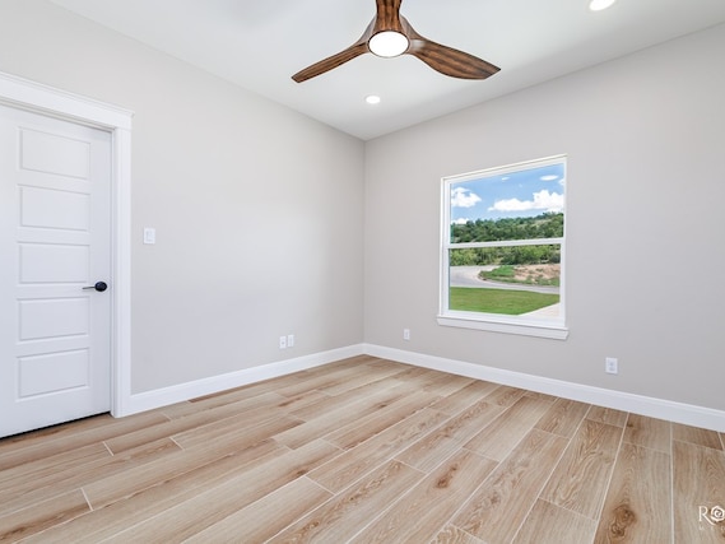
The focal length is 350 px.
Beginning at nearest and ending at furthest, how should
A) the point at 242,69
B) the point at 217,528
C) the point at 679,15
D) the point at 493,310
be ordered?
the point at 217,528 < the point at 679,15 < the point at 242,69 < the point at 493,310

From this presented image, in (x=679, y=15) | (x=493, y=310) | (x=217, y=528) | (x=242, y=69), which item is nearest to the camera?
(x=217, y=528)

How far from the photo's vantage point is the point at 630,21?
93.3 inches

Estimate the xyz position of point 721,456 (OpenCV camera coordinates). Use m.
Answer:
(2.10, 1.08, 2.07)

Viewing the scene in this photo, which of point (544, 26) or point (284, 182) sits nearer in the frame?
point (544, 26)

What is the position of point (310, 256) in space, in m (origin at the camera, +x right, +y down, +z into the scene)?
(-0.59, -0.17, 3.94)

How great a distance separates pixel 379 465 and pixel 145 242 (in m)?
2.30

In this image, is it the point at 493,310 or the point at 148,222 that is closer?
the point at 148,222

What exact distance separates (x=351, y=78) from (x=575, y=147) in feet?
6.59

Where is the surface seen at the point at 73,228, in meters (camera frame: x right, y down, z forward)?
(-2.00, -0.30, 2.42)

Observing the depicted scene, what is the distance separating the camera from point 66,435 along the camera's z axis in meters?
2.26

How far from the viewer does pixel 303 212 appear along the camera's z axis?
385 cm

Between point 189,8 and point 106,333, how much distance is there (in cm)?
231

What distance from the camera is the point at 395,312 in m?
4.28

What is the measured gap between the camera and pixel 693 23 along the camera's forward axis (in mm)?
2402

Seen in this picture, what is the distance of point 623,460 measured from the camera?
2036 mm

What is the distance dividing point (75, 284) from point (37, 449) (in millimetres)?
1032

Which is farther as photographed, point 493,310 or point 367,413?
point 493,310

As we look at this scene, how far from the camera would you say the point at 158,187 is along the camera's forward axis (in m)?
2.74

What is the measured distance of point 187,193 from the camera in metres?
2.90

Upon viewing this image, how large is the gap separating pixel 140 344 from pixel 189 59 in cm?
231

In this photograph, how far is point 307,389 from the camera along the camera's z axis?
126 inches

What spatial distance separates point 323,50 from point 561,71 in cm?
200
